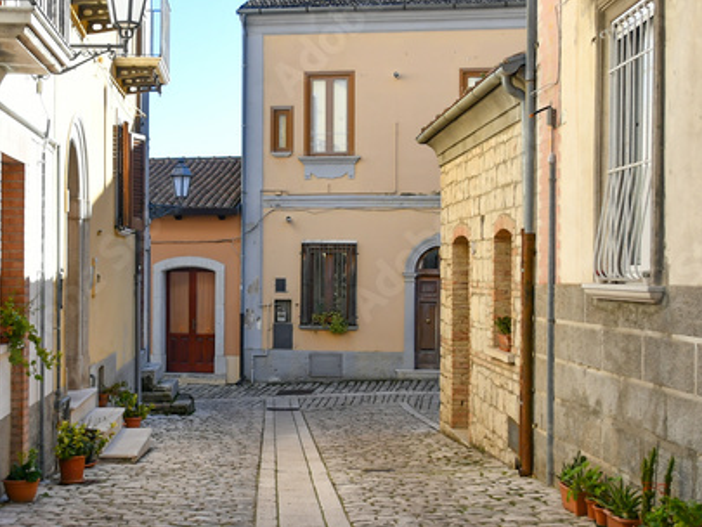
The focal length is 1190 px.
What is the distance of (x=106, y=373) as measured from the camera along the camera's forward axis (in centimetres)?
1532

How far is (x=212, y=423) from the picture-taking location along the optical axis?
15.9 m

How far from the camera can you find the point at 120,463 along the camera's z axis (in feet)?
37.5

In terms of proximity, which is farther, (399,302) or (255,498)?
(399,302)

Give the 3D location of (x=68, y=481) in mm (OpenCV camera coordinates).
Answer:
(-2421, 1863, 10022)

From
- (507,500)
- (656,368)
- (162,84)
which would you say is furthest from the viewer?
(162,84)

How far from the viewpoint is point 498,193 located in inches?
470

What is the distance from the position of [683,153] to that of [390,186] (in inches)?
670

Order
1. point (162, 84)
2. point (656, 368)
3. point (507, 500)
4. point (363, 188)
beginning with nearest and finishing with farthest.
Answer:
1. point (656, 368)
2. point (507, 500)
3. point (162, 84)
4. point (363, 188)

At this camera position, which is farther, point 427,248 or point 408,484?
point 427,248

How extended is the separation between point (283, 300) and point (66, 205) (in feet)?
41.1

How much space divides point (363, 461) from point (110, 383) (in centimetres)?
489

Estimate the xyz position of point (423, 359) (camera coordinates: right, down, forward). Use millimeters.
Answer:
(1432, 1928, 24023)

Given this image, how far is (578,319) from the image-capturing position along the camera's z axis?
9083mm

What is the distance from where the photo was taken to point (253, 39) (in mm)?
24199

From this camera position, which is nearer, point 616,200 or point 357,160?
point 616,200

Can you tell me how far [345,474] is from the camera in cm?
1075

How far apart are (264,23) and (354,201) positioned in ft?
13.5

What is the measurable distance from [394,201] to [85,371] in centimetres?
1174

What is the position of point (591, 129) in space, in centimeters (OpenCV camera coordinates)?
(172, -97, 876)

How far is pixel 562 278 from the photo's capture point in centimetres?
957

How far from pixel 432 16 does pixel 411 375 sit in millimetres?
7157

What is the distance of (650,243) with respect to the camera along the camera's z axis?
7368 mm
